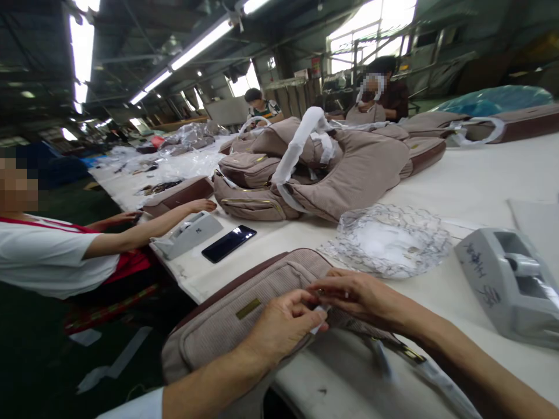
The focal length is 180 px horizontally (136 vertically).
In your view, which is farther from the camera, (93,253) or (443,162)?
(443,162)

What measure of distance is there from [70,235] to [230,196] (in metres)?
0.484

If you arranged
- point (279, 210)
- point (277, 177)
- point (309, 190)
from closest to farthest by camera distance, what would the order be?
point (277, 177)
point (309, 190)
point (279, 210)

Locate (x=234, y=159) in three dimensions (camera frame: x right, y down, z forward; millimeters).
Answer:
(-182, -265, 719)

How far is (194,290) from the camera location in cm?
45.4

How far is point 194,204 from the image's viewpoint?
26.22 inches

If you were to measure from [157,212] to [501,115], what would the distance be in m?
1.601

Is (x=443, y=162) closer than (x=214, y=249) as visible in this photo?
No

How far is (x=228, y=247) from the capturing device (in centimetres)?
56.8

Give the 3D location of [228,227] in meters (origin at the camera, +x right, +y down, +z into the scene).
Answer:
(-0.187, 0.088, 0.661)

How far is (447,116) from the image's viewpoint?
3.158ft

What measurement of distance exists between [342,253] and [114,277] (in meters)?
0.904

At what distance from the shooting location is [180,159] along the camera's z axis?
1.172 metres

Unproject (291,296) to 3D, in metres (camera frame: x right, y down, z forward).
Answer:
(0.017, 0.163, 0.261)

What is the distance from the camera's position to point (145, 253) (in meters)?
0.853

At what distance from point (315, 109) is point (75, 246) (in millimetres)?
774

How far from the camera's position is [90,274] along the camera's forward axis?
64.5 cm

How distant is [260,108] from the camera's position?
1.990 metres

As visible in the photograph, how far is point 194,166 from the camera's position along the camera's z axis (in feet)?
3.466

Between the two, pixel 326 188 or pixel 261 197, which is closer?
pixel 326 188

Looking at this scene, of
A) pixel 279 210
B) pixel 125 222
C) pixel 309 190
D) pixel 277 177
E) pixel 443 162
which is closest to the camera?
pixel 277 177

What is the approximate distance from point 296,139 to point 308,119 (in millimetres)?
62

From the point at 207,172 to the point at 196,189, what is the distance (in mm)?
231
